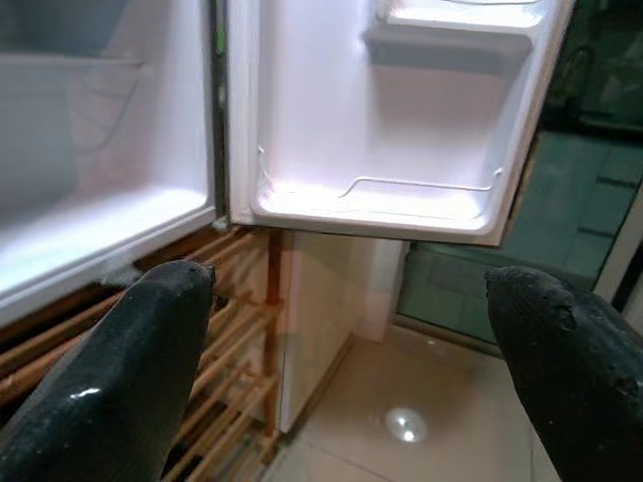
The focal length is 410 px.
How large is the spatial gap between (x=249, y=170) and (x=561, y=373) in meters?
0.50

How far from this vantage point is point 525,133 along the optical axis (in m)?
0.46

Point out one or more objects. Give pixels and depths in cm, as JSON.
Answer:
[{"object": "white door shelf", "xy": [422, 191], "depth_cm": 52.5}]

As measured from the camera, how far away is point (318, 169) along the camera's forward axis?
1.751 feet

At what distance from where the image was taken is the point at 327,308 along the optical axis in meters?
0.96

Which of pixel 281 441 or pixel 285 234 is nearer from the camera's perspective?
pixel 285 234

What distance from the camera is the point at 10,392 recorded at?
0.34m

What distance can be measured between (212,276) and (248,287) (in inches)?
24.75

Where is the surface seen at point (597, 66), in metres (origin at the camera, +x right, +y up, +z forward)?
(0.700, 0.428, 1.010)

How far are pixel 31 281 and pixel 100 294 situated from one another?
8.2 centimetres

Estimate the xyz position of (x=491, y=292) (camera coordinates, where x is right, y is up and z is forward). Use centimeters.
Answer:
(4.3, -1.4, 10.0)

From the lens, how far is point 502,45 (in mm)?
443

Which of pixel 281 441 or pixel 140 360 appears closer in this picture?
pixel 140 360

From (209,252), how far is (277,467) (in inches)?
24.38

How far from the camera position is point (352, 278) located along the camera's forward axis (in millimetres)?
1047

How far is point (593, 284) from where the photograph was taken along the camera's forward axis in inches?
45.64

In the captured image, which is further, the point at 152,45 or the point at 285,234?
the point at 285,234

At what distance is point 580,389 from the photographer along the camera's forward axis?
0.07 metres
